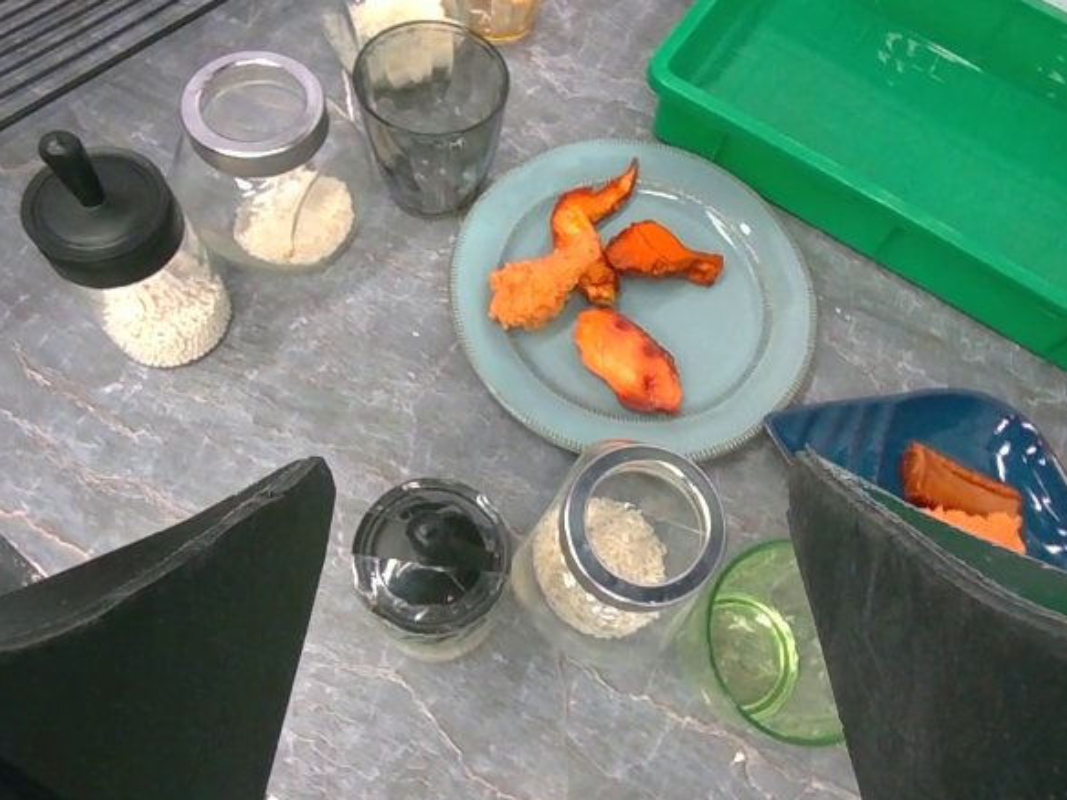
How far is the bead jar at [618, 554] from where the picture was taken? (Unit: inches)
12.6in
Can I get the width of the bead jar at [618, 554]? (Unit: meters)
0.068m
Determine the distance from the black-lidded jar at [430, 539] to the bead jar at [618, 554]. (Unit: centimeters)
7.6cm
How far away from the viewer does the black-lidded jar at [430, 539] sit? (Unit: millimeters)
302mm
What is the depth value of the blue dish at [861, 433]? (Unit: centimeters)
44.8cm
